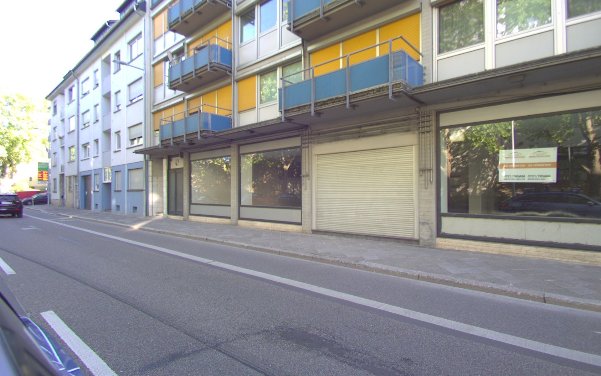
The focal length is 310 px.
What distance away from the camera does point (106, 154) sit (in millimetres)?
23956

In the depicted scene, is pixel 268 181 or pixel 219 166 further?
pixel 268 181

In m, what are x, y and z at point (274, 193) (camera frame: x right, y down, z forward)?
(-1.37, 0.43, 20.30)

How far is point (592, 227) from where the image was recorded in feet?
19.5

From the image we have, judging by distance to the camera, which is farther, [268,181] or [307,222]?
[268,181]

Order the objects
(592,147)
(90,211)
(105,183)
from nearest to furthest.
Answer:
1. (592,147)
2. (105,183)
3. (90,211)

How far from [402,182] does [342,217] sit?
2.18 metres

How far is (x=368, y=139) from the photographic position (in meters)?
9.11

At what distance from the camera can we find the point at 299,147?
10895mm

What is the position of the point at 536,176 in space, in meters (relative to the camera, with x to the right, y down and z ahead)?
(5.06, -0.21, 6.56)

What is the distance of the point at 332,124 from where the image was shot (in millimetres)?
9822

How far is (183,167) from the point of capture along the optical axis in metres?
16.0

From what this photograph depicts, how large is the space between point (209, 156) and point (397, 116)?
29.9ft

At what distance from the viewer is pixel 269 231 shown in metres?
11.5

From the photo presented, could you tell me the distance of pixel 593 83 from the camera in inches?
235

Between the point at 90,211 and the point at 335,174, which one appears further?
the point at 90,211

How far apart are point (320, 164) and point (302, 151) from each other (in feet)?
2.60

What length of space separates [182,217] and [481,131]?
13.6 m

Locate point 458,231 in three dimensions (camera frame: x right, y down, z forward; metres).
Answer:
(3.90, 1.04, 7.51)

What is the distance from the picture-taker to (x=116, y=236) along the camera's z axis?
1169cm

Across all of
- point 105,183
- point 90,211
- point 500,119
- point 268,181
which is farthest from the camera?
point 90,211

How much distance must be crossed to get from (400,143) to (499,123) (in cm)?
227

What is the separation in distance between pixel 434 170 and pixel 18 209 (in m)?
24.3
